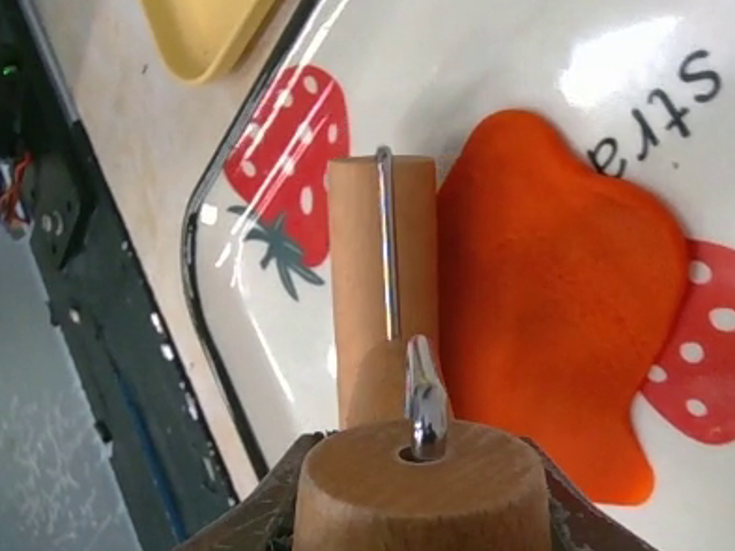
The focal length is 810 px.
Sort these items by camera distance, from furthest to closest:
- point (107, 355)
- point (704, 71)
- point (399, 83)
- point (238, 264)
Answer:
1. point (107, 355)
2. point (238, 264)
3. point (399, 83)
4. point (704, 71)

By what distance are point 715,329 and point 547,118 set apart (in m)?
0.069

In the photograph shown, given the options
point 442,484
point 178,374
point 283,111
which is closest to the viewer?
point 442,484

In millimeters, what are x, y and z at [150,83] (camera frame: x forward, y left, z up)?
(393, 99, 88)

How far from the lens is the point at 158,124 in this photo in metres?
0.394

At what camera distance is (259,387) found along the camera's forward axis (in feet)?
1.119

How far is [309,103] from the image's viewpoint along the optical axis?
28.9cm

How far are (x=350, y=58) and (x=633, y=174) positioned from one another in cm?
11.3

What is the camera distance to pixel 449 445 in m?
0.101

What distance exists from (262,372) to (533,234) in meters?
0.159

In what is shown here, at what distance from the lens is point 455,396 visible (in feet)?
0.811

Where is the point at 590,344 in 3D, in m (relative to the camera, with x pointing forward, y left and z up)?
(0.204, -0.058, -0.018)

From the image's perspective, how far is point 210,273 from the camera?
360 mm

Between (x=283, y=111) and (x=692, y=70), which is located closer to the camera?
(x=692, y=70)

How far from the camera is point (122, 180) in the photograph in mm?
434

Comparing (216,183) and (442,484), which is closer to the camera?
(442,484)

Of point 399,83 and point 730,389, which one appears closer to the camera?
point 730,389

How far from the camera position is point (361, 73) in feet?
0.869

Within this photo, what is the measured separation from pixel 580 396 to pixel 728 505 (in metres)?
0.046

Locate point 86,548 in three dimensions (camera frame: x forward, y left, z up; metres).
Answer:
(0.544, 0.186, -0.183)

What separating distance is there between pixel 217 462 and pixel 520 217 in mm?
232

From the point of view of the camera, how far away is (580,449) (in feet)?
0.691
